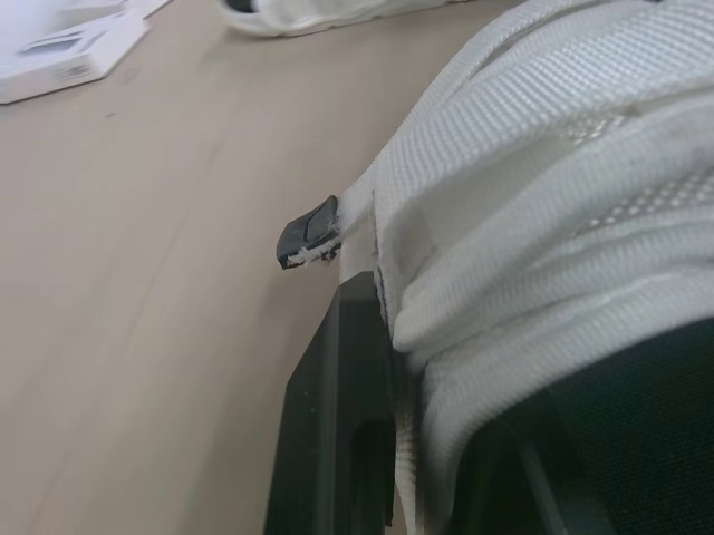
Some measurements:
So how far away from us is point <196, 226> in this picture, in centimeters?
Around 21.2cm

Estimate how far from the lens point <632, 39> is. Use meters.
Around 0.060m

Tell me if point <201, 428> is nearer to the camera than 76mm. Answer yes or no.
No

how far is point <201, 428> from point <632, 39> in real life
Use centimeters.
Around 14.6cm

